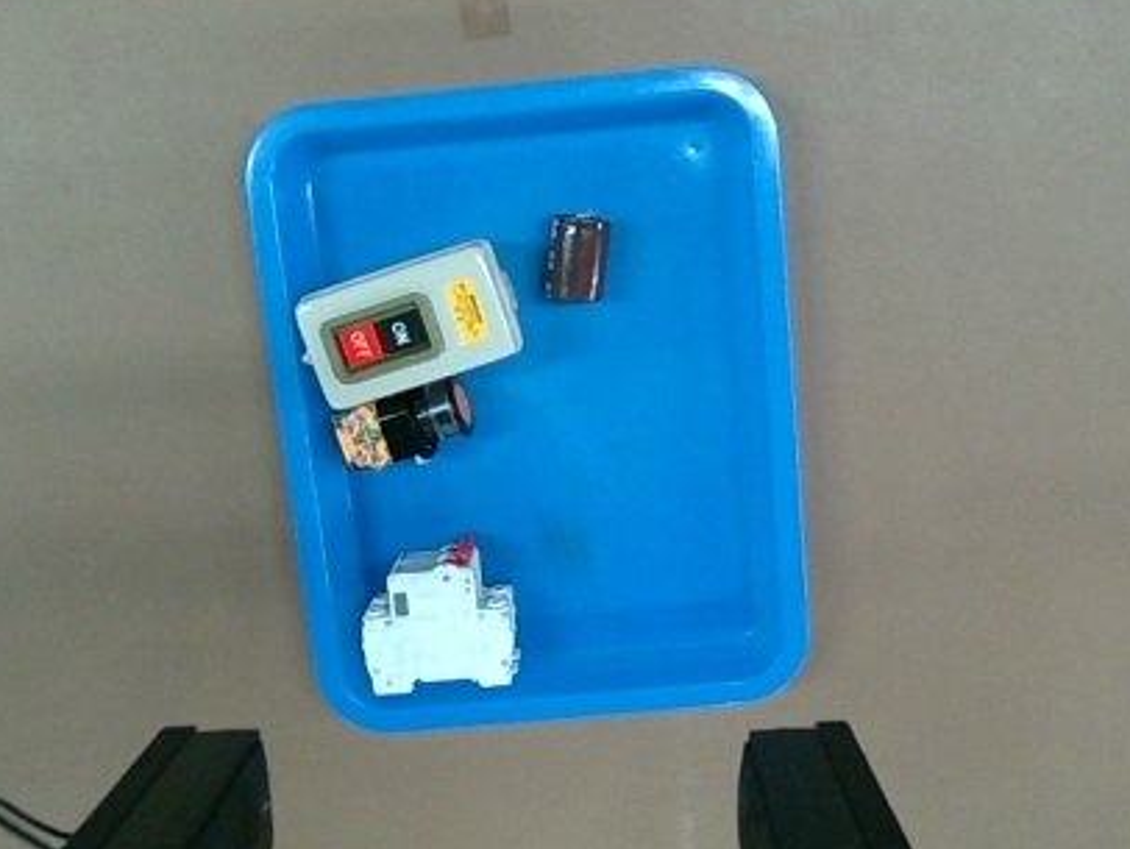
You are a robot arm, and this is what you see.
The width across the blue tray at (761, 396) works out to 26.4 cm.
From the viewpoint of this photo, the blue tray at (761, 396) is 55.8 cm away.
